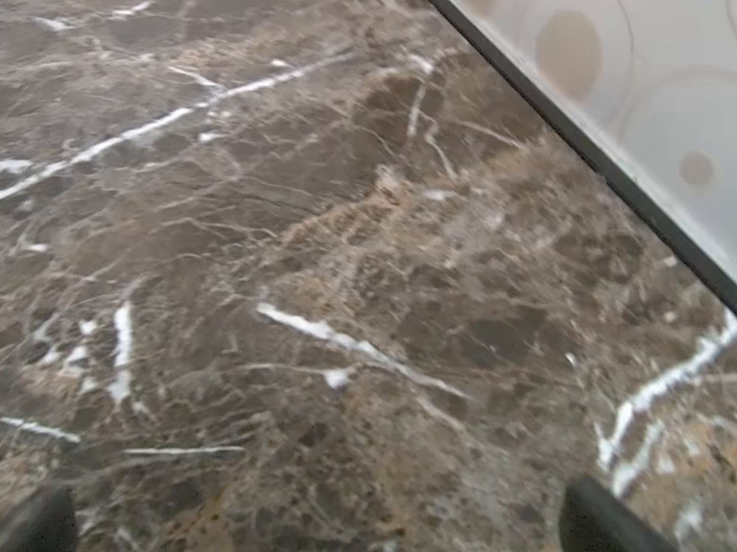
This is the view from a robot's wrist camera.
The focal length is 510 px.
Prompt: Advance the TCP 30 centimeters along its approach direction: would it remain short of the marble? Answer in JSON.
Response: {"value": false}

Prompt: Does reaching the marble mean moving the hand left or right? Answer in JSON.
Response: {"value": "left"}

